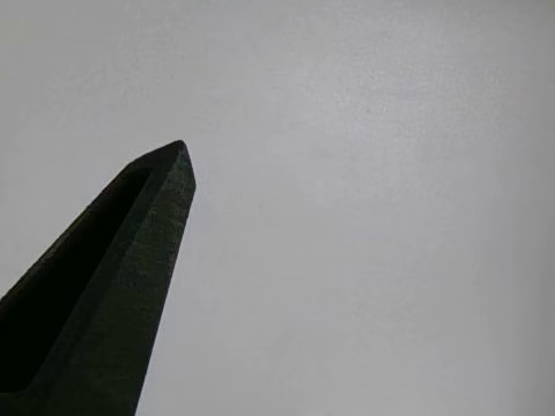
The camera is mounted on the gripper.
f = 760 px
Which is farther away in this picture, the surface at (x=163, y=192) or the surface at (x=141, y=44)? -> The surface at (x=141, y=44)
Now determine: the surface at (x=390, y=396) or the surface at (x=167, y=186), which is farther from the camera? -> The surface at (x=390, y=396)
Distance of the surface at (x=100, y=56) from the lens (inches)? Round it. -> 10 inches
Find the distance between the surface at (x=220, y=210) and the camera. Use inches. Round it. -> 11 inches
Report the depth value at the surface at (x=475, y=220). Use inches. Round it. -> 10 inches
